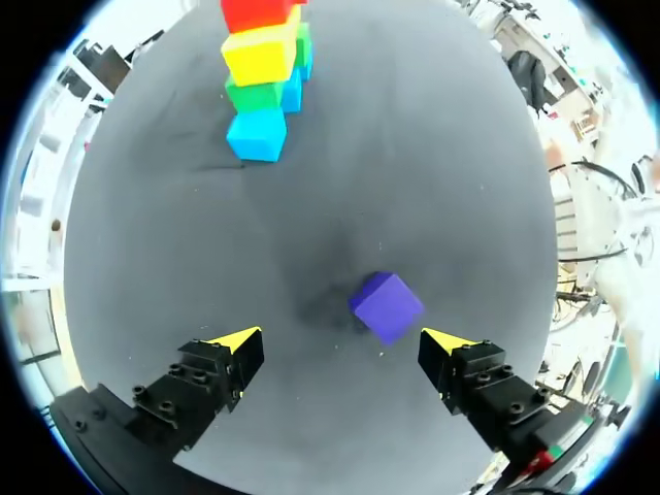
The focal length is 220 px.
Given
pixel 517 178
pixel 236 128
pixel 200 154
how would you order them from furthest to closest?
pixel 517 178, pixel 200 154, pixel 236 128

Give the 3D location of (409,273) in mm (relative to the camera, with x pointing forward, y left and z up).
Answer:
(146, -49, -15)

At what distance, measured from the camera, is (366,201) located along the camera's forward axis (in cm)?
14.6

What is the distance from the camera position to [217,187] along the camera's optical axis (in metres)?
0.138

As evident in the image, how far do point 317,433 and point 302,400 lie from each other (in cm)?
4.0

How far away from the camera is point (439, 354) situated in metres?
0.081

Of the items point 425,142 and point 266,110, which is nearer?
point 266,110

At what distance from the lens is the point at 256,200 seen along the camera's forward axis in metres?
0.140

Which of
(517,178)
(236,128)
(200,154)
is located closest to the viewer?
(236,128)

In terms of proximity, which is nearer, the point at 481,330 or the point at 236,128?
the point at 236,128

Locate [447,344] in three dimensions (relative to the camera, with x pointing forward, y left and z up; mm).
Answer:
(81, -47, -41)

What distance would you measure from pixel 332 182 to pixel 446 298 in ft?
0.391

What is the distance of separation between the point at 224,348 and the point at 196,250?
9.7cm

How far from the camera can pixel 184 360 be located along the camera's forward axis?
0.059 m

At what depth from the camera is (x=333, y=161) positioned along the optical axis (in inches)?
5.76

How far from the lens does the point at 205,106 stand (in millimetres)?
141

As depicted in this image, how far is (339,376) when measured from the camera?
0.452 ft

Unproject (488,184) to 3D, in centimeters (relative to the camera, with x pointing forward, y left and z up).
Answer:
(15.8, -13.5, 6.2)

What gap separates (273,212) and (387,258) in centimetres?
8.3

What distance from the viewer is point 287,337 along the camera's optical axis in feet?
0.448

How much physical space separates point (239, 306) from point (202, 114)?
6.82 inches

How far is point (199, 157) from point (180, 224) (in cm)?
5.7

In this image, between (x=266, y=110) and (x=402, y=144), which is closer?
(x=266, y=110)
